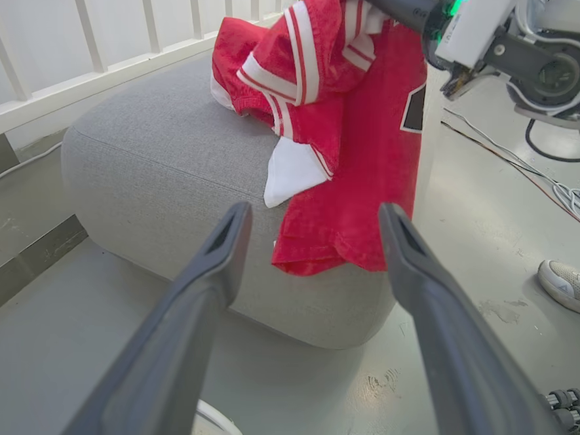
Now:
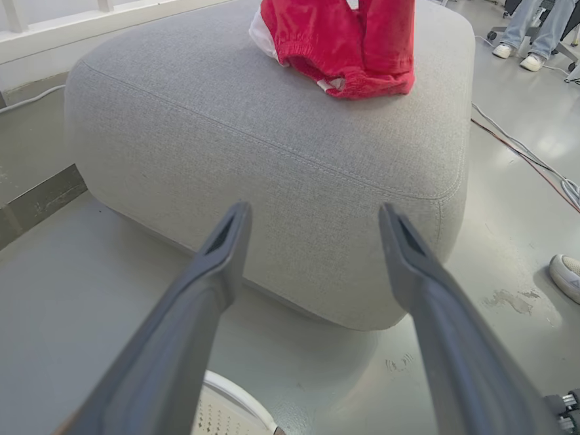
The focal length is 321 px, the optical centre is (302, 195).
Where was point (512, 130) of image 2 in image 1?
[500, 139]
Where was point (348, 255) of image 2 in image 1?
[305, 280]
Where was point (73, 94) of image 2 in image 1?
[67, 156]
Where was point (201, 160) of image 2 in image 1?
[173, 206]
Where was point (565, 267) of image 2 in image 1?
[552, 273]
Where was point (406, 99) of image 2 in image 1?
hidden
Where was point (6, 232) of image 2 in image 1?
[20, 277]
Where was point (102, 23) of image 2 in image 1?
[98, 84]
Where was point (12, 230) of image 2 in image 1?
[24, 275]
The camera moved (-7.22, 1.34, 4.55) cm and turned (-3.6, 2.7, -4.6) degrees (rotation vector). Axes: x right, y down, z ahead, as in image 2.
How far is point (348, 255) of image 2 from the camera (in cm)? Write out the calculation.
Same point in image 1: (305, 280)
Lens distortion: small
Corrected for the turn = (305, 280) rotated by (3.6, -2.7, 4.6) degrees = (284, 258)
Parallax in x = 284 - 348 = -64 px
Pixels from centre = 284 - 302 = -18 px
Depth = (focal length * move right - pixels from centre * move ahead) / parallax = (321 * (-7.22) - (-18) * 4.55) / (-64) = (-2317.62 - (-81.9)) / (-64) = -2235.72 / (-64) = 34.9 cm
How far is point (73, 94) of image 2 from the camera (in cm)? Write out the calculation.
Same point in image 1: (67, 156)
Lens distortion: too large to triangulate
Depth by eye ~ 39.8 cm
